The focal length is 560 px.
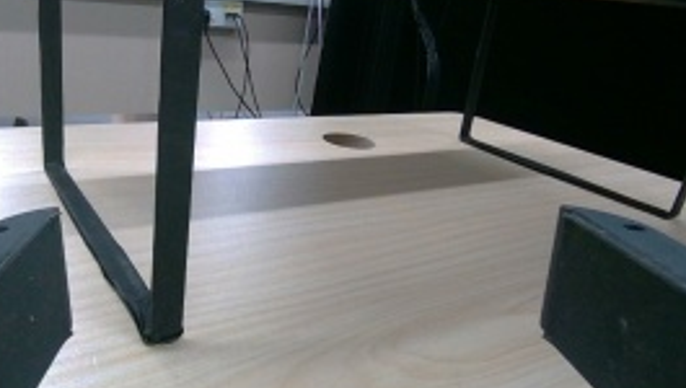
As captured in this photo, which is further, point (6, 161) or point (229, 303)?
point (6, 161)

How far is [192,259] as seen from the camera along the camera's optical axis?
22.7 centimetres

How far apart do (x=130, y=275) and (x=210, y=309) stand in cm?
3.6

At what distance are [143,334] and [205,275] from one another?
46 mm

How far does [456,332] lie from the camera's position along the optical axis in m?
0.21

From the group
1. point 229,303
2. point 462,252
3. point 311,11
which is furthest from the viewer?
point 311,11

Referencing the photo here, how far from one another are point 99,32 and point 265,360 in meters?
1.36

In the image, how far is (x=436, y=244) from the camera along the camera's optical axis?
280 millimetres

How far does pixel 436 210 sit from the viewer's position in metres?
0.33

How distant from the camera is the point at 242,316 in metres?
0.20

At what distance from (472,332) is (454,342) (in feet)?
0.04

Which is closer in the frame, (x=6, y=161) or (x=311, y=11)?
(x=6, y=161)

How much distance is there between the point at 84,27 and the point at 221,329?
4.387 feet

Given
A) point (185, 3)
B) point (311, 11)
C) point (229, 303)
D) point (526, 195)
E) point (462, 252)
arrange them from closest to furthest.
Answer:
point (185, 3) < point (229, 303) < point (462, 252) < point (526, 195) < point (311, 11)

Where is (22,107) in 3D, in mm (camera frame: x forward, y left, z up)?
(1263, 775, 211)

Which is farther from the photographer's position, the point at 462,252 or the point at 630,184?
the point at 630,184

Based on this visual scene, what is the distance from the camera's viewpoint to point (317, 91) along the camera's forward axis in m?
1.70

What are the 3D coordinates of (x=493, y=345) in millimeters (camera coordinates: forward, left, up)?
(207, -52, -53)

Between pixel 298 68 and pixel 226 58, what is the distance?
0.23 m

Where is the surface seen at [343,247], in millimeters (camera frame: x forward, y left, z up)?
(260, 1, -24)

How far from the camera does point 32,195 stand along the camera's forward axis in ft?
0.88

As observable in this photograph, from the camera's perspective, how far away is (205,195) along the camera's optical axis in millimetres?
292

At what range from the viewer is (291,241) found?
0.26 metres
